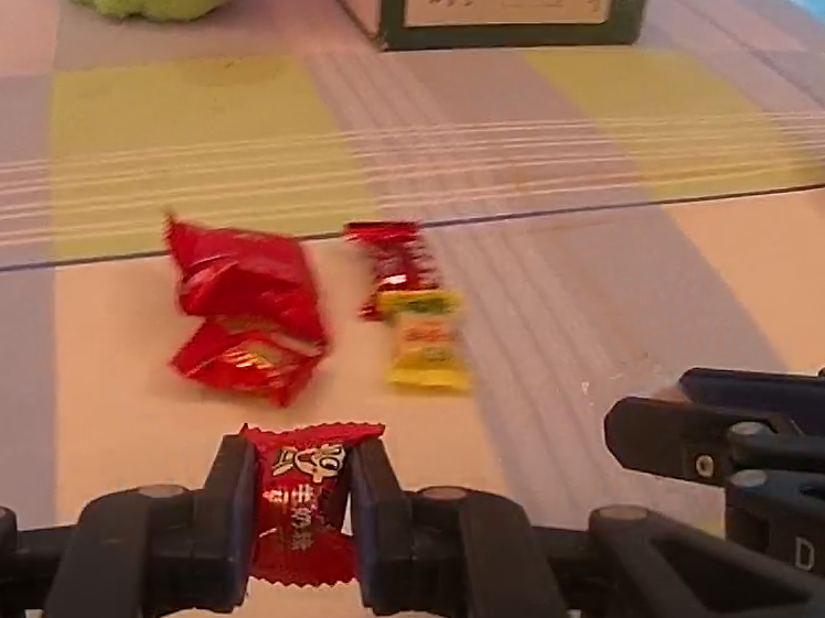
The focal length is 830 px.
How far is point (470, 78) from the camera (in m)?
0.49
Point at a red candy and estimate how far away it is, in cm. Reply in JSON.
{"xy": [301, 491], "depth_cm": 13.4}
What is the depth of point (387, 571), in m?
0.10
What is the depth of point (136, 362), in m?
0.30
